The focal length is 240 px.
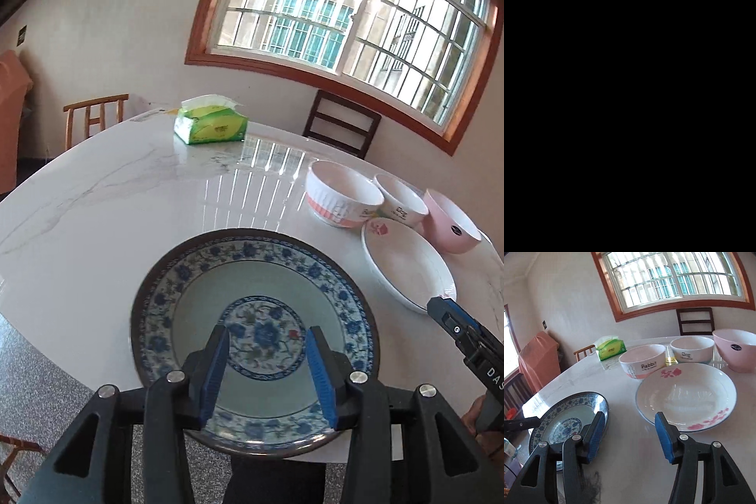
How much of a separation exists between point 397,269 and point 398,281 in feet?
0.082

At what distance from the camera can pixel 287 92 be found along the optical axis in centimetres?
97.8

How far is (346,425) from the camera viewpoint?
5.8 cm

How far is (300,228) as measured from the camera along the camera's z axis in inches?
12.00

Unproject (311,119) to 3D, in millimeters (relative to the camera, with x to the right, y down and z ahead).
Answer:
(281, -662, 1018)

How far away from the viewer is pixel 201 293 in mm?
195

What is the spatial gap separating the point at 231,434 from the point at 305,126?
1.252 metres

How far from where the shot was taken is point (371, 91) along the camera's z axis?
3.035ft

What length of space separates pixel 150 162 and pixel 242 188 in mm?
173

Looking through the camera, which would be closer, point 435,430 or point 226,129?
point 435,430

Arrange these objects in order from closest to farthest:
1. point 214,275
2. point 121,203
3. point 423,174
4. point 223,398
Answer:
point 223,398
point 214,275
point 121,203
point 423,174

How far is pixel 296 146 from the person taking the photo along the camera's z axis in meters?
0.549

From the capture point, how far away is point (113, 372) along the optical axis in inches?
5.65

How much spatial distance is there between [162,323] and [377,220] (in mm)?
316

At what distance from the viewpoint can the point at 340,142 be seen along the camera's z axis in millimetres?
1079

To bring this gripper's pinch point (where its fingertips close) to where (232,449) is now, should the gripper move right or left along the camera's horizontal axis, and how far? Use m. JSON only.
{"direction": "left", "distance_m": 0.021}

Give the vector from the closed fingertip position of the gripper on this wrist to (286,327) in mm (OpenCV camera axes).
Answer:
(21, 19, 62)

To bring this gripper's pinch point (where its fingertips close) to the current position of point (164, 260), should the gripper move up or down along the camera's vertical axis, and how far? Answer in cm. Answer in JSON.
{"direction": "up", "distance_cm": 3.8}

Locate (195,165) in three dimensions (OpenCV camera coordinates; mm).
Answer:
(-95, -145, 375)

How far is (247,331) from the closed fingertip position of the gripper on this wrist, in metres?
0.057

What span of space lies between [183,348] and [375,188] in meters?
0.331

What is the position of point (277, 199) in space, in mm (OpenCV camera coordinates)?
(37, -79, 346)

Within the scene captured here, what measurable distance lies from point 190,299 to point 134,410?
12.6cm

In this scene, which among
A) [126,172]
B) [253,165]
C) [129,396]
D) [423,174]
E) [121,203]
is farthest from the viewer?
[423,174]

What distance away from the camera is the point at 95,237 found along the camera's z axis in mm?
229

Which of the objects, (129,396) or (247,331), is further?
(247,331)
